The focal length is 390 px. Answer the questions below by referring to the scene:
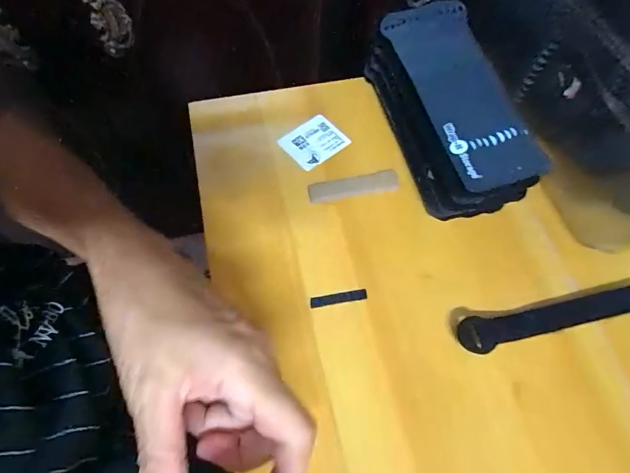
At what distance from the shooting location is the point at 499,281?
0.340 m

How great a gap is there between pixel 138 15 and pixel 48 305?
1.060 ft

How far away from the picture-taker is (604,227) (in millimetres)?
366

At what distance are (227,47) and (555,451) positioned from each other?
0.515m

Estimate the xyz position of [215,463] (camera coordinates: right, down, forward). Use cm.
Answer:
(-4.9, 11.1, 19.2)

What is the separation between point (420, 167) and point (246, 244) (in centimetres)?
17.8

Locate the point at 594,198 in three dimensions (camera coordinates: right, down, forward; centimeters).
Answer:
(26.1, -3.5, 37.3)

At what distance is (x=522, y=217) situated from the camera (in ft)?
1.187

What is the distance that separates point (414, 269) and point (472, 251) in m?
0.056

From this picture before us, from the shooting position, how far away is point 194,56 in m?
0.489

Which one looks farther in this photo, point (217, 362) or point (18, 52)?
point (18, 52)

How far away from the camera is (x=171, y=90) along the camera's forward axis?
520 mm

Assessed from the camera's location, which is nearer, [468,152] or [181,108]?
[468,152]

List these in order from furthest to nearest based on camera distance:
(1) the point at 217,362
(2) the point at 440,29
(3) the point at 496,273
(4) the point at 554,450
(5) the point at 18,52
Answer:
(5) the point at 18,52 → (2) the point at 440,29 → (3) the point at 496,273 → (4) the point at 554,450 → (1) the point at 217,362

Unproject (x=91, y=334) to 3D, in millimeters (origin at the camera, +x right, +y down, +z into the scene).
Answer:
(-194, 85, 338)

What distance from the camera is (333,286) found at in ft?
1.087

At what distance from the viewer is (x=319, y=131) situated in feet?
1.349

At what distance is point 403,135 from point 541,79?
13.9cm

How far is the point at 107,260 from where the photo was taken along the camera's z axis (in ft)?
0.631

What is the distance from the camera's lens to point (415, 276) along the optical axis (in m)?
0.339

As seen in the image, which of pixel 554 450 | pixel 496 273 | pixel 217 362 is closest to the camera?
pixel 217 362

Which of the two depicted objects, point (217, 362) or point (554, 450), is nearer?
point (217, 362)

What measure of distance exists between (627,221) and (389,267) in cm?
22.9
